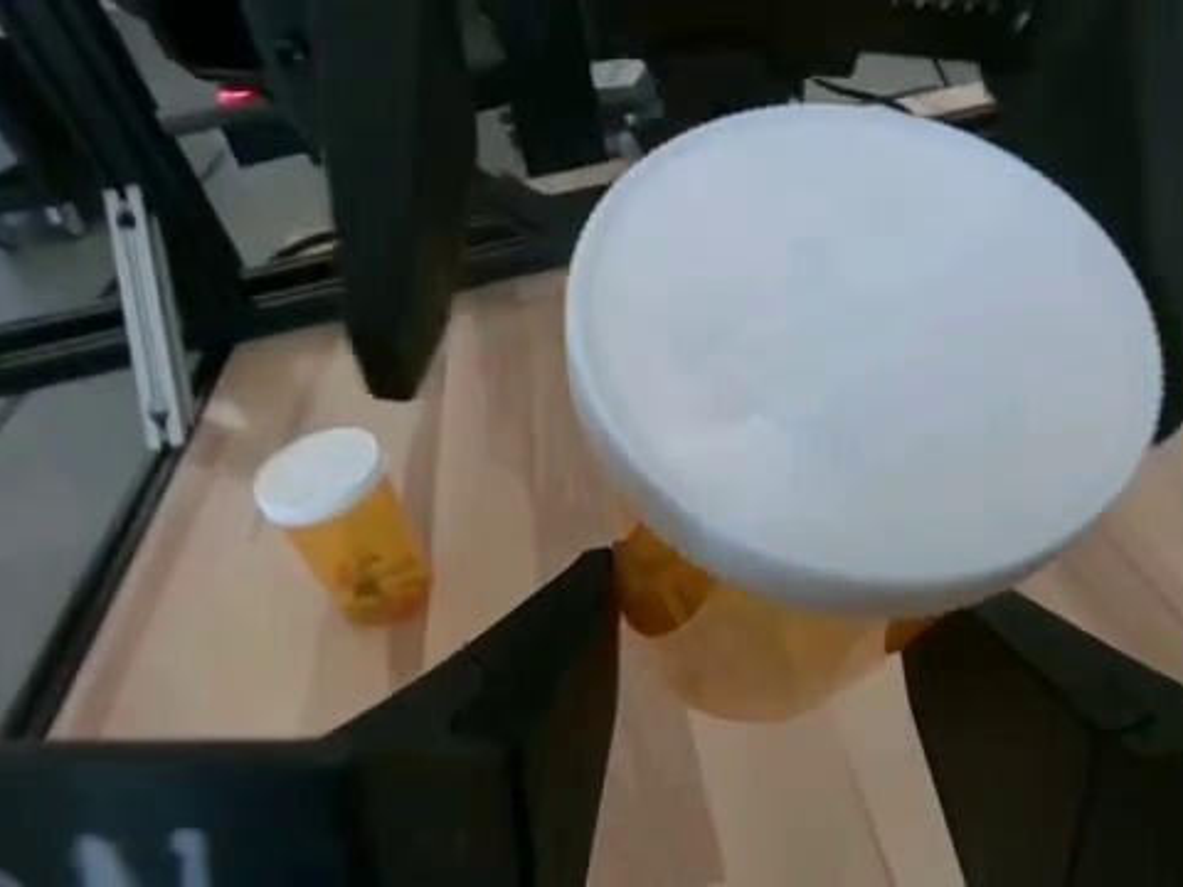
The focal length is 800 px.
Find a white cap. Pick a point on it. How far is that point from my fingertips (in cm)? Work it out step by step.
Where the fingertips would meet: at (757, 584), depth ~ 10.9 cm
White cap: at (861, 331), depth ~ 6.1 cm
Ahead = object depth - fingertip depth = 6.1 - 10.9 = -4.8 cm
Right of the fingertips ~ 0.3 cm
Down from the fingertips ~ -2.7 cm
Distance = sqrt(ahead**2 + right**2 + down**2) = sqrt((-4.8)**2 + 0.3**2 + (-2.7)**2) = 5.5 cm
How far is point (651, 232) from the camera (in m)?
0.065
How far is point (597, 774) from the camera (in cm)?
9.1
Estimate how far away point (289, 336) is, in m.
0.515
